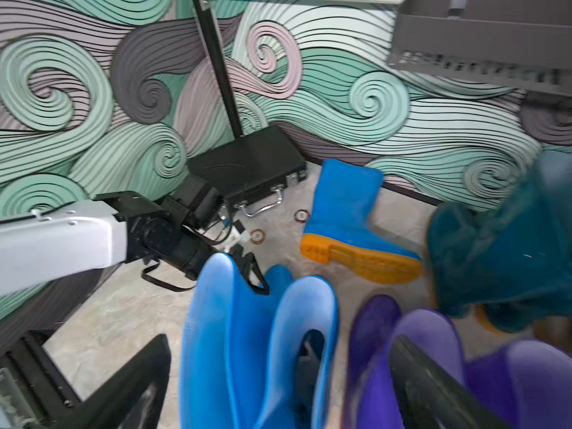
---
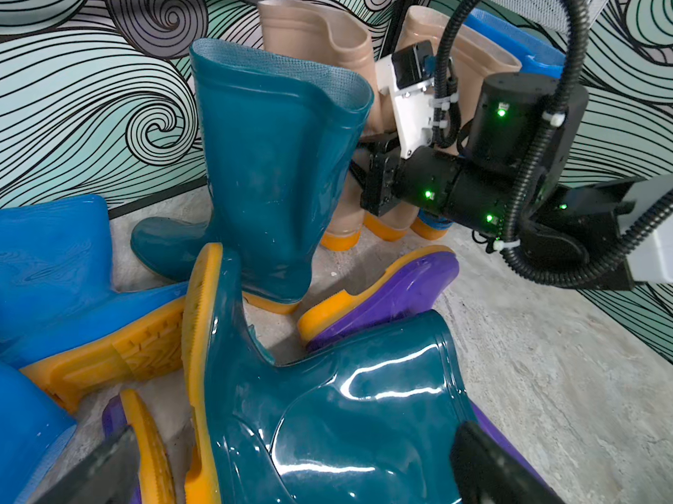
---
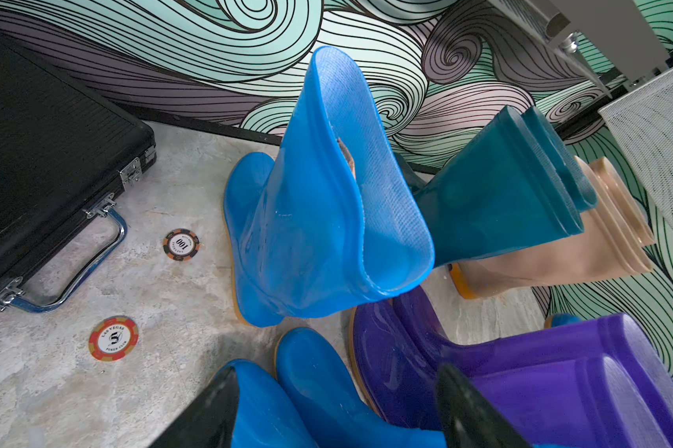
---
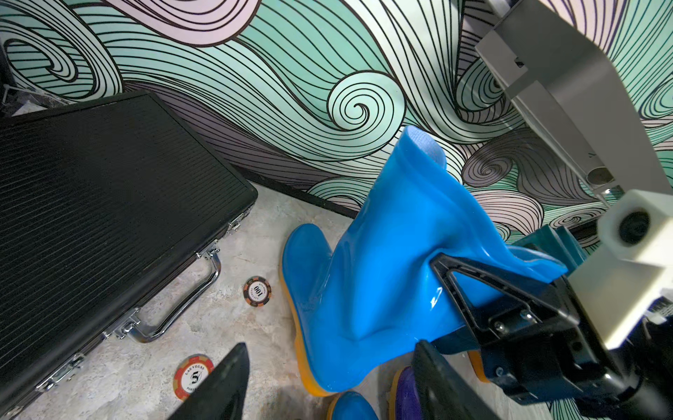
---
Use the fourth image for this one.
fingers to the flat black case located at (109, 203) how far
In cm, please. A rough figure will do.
~28 cm
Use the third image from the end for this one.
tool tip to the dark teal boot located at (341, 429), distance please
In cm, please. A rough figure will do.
~23 cm
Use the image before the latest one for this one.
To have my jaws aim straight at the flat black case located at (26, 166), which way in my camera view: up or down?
up
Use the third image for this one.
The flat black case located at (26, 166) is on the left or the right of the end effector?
left
